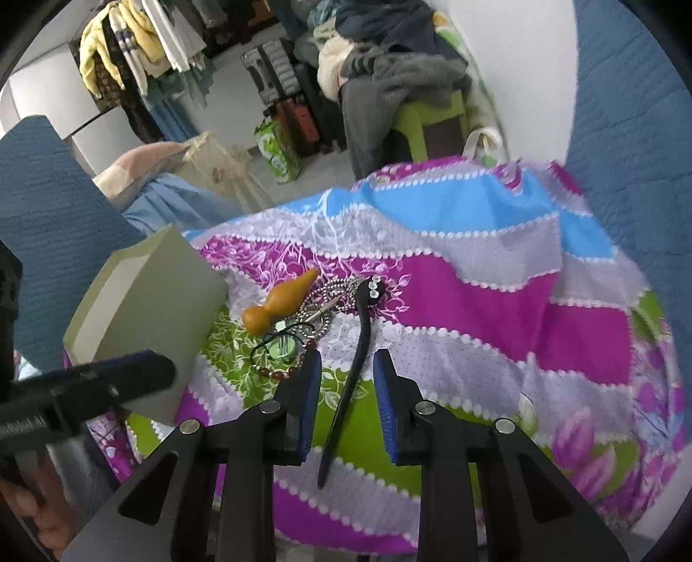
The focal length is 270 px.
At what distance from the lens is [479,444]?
57 millimetres

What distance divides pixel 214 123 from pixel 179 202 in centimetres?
200.4

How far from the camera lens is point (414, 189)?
0.884ft

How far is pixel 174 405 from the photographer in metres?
0.21

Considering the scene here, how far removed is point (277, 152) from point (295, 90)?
1.386 ft

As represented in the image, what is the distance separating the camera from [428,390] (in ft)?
0.53

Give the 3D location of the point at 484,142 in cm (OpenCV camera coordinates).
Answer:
(36.8, -38.1, 54.6)

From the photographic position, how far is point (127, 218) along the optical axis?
0.40m

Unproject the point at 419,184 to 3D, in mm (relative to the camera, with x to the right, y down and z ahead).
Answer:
(83, -115, 270)

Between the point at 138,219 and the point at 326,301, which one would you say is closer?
the point at 326,301

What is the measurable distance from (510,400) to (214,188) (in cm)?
83.0

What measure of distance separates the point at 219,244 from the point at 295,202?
122 millimetres

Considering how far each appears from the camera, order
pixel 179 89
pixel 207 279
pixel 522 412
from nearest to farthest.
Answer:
pixel 522 412
pixel 207 279
pixel 179 89

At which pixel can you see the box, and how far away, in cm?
(147, 311), 19.1 cm

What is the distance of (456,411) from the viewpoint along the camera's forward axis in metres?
0.14

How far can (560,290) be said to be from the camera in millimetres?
160

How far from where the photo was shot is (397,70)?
0.44 m

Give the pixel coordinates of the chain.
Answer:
[333, 290]

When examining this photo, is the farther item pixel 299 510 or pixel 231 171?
pixel 231 171
